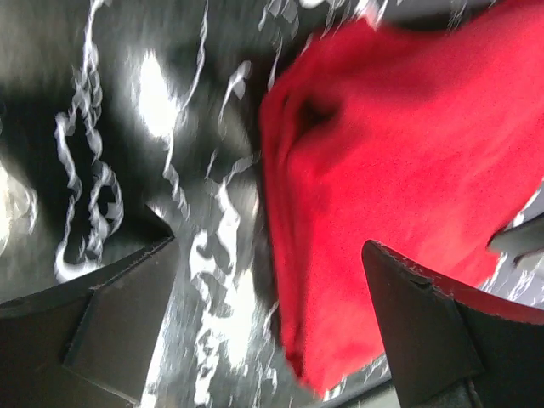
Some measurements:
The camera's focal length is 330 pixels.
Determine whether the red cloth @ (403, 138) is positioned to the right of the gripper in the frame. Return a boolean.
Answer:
True
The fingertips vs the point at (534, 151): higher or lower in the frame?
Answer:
In the frame, the fingertips appear lower than the point at (534, 151).
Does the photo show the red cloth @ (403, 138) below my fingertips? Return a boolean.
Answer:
False.
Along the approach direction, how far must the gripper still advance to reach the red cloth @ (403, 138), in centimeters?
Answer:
Roughly 4.3 centimeters ahead of the tips.
